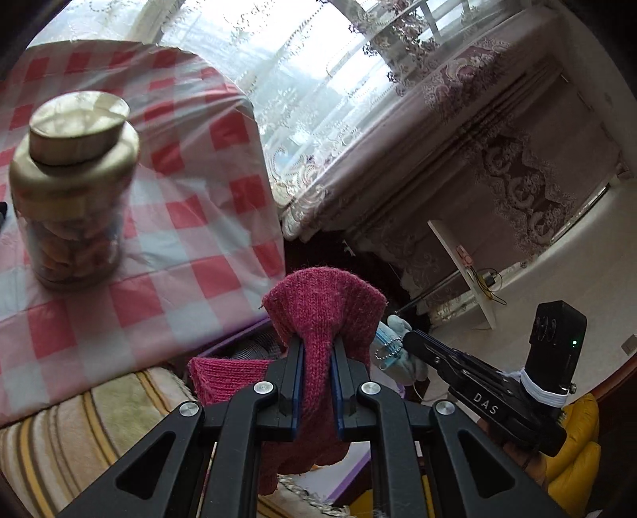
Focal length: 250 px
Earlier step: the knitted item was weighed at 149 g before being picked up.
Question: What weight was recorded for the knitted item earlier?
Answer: 149 g

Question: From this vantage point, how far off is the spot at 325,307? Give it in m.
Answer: 0.110

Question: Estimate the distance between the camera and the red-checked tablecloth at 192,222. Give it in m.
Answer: 0.320

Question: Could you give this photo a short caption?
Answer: Robot gripper lifting knitwear near a window

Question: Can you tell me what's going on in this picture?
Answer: A black gripper holds up a dark pink knitted item beside a table with a checked cloth and a jar on it, while another black device is held at the right and a curtained window is behind.

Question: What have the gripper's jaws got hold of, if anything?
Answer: a dark pink knitted item

